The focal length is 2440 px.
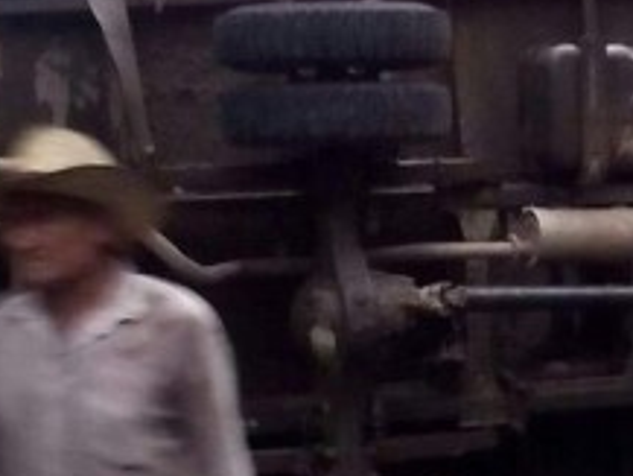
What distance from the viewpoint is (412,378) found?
9.51 meters

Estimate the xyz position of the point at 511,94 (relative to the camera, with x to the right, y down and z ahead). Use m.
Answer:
(0.80, -0.59, 9.95)

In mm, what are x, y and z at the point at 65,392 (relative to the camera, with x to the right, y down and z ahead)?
(-470, 291, 4625)

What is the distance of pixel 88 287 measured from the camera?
4.69 meters

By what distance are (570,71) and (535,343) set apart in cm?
115

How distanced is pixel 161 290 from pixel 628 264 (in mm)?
5128

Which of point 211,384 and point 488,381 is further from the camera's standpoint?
point 488,381

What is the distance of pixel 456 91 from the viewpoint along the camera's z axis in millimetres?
9844

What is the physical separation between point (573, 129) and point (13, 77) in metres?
2.17

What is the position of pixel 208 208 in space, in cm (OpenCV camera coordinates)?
(-41, -11, 942)

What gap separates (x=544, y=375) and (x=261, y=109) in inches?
74.9

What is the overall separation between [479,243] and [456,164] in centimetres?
35

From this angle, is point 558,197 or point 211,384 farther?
point 558,197

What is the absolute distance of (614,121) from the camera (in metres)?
9.65

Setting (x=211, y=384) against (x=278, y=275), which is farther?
(x=278, y=275)

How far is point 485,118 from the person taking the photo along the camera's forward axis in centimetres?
990

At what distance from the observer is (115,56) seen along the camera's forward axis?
909cm

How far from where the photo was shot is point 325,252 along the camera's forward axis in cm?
891

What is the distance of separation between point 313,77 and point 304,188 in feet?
2.04

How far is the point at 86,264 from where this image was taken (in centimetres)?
468

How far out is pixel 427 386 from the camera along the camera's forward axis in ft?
31.1
